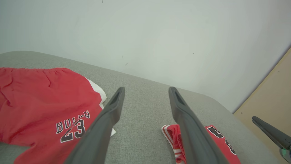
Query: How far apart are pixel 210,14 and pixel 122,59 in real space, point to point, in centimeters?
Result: 54.5cm
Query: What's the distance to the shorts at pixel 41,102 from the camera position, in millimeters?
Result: 181mm
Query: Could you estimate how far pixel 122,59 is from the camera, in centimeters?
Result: 59.0cm
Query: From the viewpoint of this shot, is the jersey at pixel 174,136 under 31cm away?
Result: yes
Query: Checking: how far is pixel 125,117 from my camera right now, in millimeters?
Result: 266mm
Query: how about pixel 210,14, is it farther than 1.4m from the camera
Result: no
